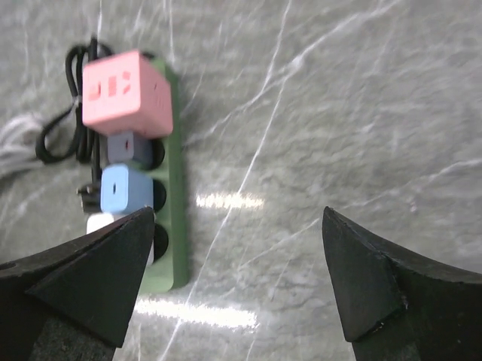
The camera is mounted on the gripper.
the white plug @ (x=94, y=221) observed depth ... 23.7 centimeters
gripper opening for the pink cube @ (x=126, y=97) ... 7.9 centimeters
